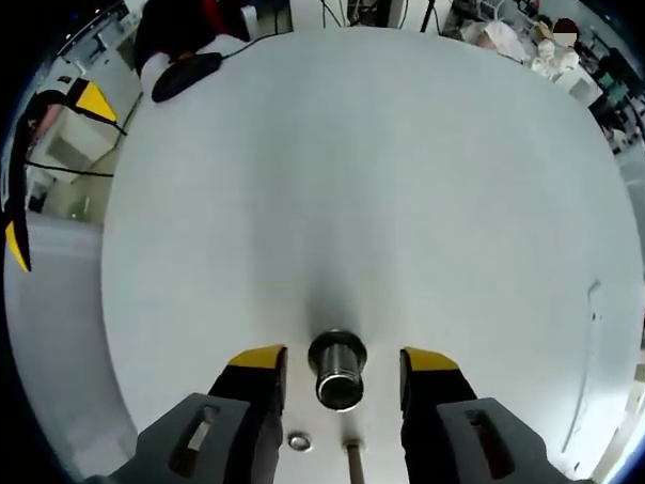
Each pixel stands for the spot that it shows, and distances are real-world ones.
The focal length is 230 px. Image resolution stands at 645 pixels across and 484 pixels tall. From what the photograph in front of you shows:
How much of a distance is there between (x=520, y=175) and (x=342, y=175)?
0.191 metres

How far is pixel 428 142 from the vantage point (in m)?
0.171

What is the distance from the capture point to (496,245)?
148 millimetres

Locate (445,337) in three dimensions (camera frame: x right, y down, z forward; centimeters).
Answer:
(8.8, 6.8, 13.5)

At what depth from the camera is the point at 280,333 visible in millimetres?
143

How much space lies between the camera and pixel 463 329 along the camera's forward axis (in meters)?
0.135

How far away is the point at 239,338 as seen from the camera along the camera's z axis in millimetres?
143

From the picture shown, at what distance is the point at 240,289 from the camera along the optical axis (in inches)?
5.94

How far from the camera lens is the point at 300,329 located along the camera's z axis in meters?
0.143

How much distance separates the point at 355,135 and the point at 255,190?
9.3 cm

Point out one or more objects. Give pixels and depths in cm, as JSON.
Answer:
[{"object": "large bolt", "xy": [339, 378], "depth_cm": 7.5}]

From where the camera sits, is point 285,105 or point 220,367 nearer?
point 220,367

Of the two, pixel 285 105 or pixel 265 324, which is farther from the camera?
pixel 285 105

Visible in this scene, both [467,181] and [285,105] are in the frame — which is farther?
[285,105]

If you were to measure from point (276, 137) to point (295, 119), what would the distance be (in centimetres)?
2.5

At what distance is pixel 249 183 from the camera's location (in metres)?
0.169

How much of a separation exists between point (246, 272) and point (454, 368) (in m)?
0.138

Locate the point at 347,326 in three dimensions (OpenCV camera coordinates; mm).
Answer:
(16, 55, 142)
